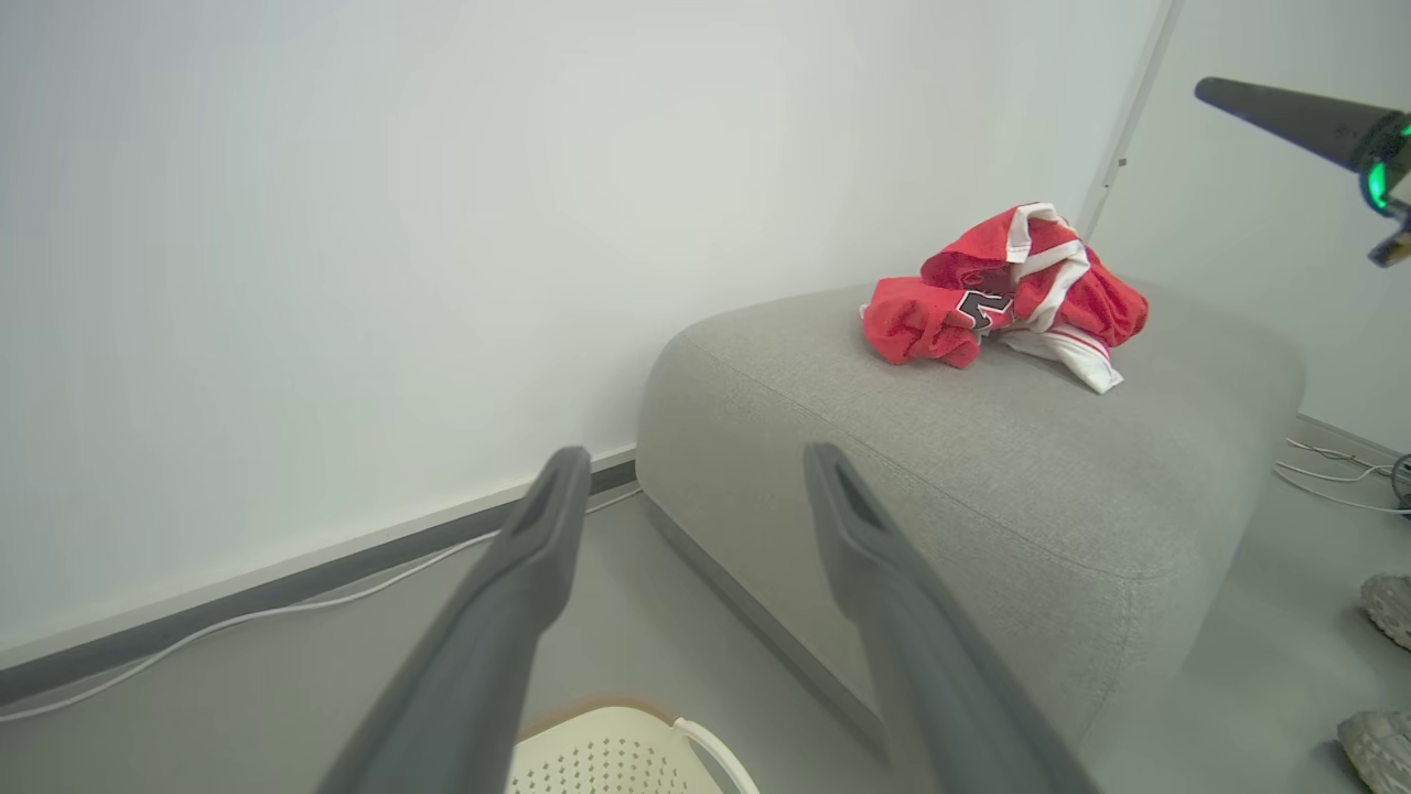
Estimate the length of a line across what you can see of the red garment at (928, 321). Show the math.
Real size ≈ 14.0 cm
Edges: (863, 317), (1005, 327)
Size in pixels = √((1005 − 863)² + (327 − 317)²) = 142 px
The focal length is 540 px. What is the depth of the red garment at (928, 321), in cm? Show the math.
Depth = focal length × real size ÷ size in pixels = 540 × 14.0 ÷ 142 = 53.2 cm
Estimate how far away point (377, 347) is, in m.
0.575
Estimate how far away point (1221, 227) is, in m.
1.143
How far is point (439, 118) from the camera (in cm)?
50.5
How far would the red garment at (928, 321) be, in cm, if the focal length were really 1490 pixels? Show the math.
Depth = focal length × real size ÷ size in pixels = 1490 × 14.0 ÷ 142 = 146.9 cm
